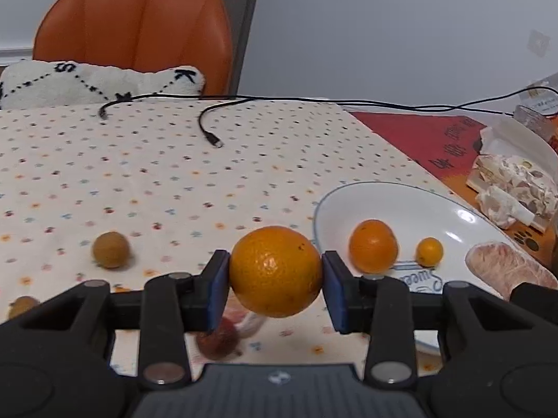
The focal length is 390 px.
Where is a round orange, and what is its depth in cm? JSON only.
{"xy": [276, 270], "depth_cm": 13.2}
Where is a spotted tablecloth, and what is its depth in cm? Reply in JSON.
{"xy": [22, 174], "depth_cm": 30.8}
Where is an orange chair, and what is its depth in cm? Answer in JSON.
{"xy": [136, 23], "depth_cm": 84.5}
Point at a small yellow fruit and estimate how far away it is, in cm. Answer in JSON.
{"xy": [429, 251], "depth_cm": 31.0}
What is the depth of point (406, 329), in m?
0.075
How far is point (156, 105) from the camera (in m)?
0.515
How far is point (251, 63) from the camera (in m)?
1.833
